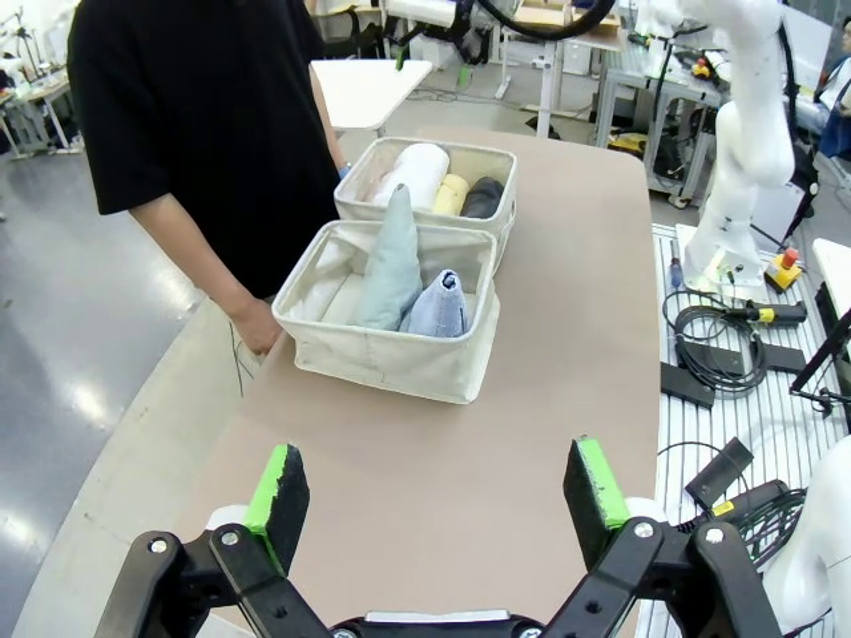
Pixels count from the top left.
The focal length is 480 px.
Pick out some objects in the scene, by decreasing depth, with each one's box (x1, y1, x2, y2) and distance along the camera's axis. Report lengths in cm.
- white table: [312, 60, 432, 137], 142.3 cm
- white fabric storage basket: [335, 137, 517, 266], 87.9 cm
- yellow rolled cloth: [432, 174, 469, 217], 85.3 cm
- dark gray rolled cloth: [460, 177, 504, 219], 84.2 cm
- white rolled towel: [371, 144, 449, 211], 82.4 cm
- white fabric storage basket: [273, 221, 500, 404], 77.1 cm
- light green cloth: [354, 185, 423, 331], 69.8 cm
- black power adapter: [685, 437, 754, 510], 68.2 cm

